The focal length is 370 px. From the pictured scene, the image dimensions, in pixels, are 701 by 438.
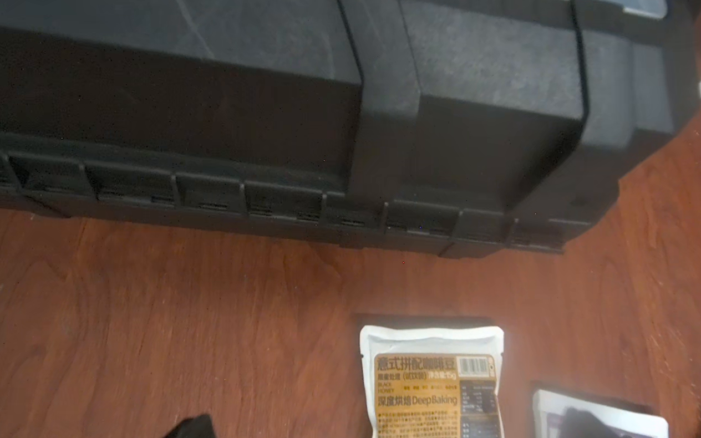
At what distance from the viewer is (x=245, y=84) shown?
0.113 metres

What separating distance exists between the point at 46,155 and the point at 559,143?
0.190m

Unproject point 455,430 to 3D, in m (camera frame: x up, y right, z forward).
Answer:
(-0.119, 0.064, 0.220)

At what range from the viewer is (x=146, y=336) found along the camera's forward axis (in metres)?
0.239

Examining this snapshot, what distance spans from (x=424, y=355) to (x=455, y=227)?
0.102m

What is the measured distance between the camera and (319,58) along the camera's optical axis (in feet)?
0.350

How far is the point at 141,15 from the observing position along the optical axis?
0.346 feet

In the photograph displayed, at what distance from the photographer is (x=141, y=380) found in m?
0.232

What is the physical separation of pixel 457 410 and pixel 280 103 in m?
0.196

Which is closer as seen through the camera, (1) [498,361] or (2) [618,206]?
(1) [498,361]

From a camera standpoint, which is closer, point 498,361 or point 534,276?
point 498,361

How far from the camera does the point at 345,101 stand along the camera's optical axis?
11.5 cm

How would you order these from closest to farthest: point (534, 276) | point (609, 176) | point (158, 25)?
point (158, 25) < point (609, 176) < point (534, 276)

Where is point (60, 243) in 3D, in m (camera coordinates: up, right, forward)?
(-0.014, -0.178, 0.254)

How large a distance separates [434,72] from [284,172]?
74mm

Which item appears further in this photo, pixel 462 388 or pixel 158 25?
pixel 462 388

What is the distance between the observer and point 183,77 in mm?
114

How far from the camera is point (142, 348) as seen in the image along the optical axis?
237mm

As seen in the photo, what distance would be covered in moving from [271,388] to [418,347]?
93 millimetres

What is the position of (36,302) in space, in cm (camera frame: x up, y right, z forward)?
(-4.6, -18.3, 24.2)

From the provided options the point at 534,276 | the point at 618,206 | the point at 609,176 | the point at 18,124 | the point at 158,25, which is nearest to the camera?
the point at 158,25

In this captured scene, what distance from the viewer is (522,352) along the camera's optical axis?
24.7 cm

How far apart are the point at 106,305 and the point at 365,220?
177mm
